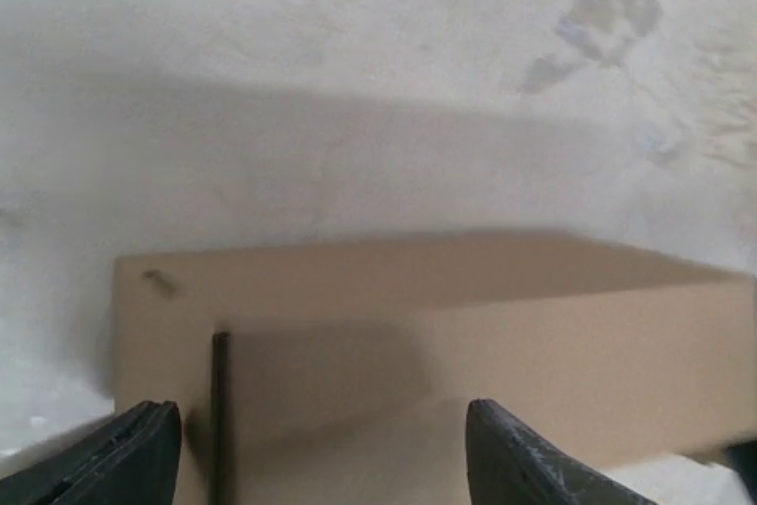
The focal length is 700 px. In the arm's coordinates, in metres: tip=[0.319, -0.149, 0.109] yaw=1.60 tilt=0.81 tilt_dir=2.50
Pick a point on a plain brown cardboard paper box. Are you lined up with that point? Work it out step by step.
Plain brown cardboard paper box: pixel (606, 335)
Going straight down, the gripper lands at: (319, 415)
Gap right in the picture ≈ 0.083 m
Gap up in the picture ≈ 0.007 m
Picture right, in the arm's axes = (cos(yaw), sin(yaw)) = (cos(1.60), sin(1.60)) = (-0.029, 1.000)
Picture up, in the arm's axes = (-sin(yaw), cos(yaw)) = (-1.000, -0.029)
Move = gap right × picture right + gap up × picture up = 0.083 × (-0.029, 1.000) + 0.007 × (-1.000, -0.029) = (-0.009, 0.083) m
Target = tip + move = (0.319, -0.149) + (-0.009, 0.083) = (0.310, -0.066) m
Length of the move = √((-0.009)² + 0.083²) = 0.083 m
Lined up (within 0.02 m)? 0.083 ≥ 0.02, so no
